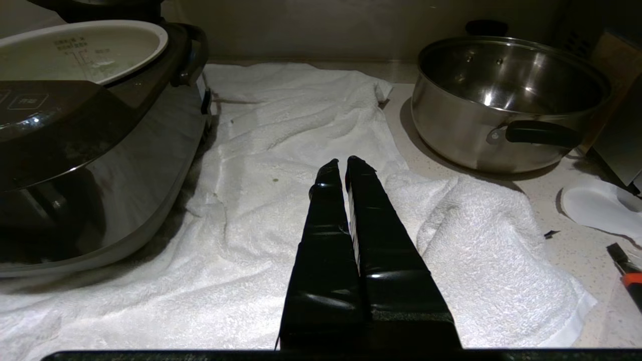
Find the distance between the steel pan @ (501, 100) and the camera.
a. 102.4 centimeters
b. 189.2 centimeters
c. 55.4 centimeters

c

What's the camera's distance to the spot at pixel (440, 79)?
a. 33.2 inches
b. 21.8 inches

b

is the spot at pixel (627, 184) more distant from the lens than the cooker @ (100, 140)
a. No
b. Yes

b

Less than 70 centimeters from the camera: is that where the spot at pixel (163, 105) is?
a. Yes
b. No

a

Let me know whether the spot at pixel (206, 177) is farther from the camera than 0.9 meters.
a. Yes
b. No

b

